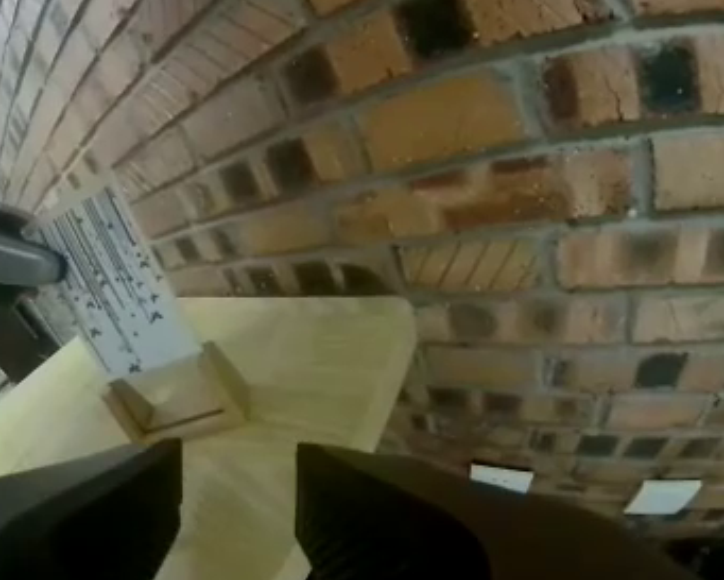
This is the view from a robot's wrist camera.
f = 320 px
the holder at column 181, row 387 distance from lens ... 21.8 centimeters.
real distance the holder at column 181, row 387 to point column 417, row 200 ... 24.1 centimeters.
dist the card at column 105, row 275 to point column 463, row 256 ... 27.8 centimeters.
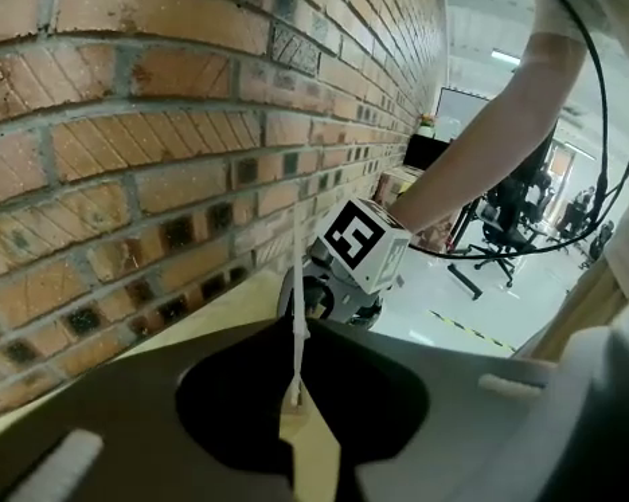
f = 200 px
point column 252, row 250 distance from lens ... 36.5 centimeters.
real distance point column 449, row 289 to point column 159, row 187 ... 197.7 centimeters.
dist point column 252, row 250 to point column 359, row 299 ... 22.3 centimeters.
